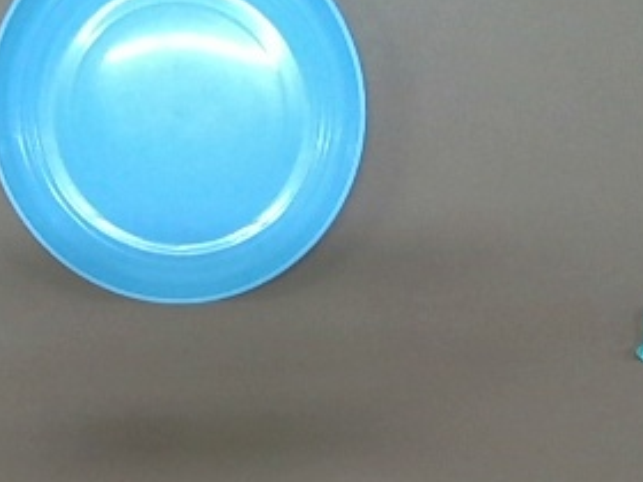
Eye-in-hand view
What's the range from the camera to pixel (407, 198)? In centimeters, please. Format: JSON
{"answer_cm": 51.7}
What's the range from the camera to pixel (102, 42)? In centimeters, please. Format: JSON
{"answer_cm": 48.3}
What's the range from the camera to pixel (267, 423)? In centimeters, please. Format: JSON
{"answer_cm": 53.0}
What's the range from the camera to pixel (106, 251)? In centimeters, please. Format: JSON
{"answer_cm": 49.3}
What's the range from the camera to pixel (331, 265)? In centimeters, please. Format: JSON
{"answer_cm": 51.8}
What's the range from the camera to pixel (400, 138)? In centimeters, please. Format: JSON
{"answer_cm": 51.1}
